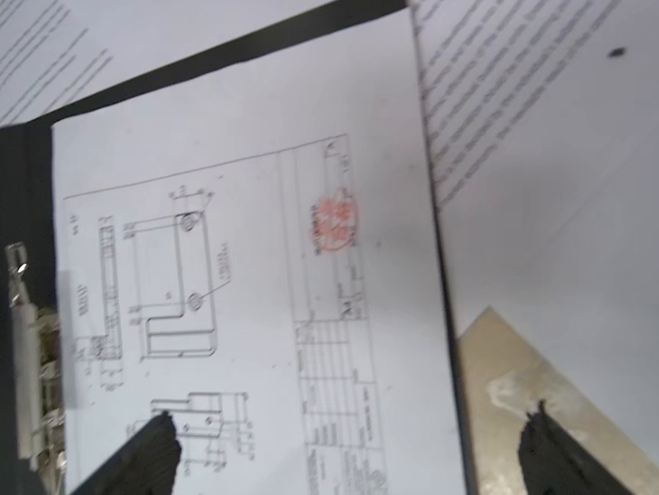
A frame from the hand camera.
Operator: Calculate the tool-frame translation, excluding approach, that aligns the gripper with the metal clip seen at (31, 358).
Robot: It's 0.181 metres to the left and 0.081 metres down.
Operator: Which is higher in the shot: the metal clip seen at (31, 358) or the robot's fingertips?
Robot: The metal clip seen at (31, 358) is higher in the shot.
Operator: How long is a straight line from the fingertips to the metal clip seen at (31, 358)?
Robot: Close to 0.227 metres.
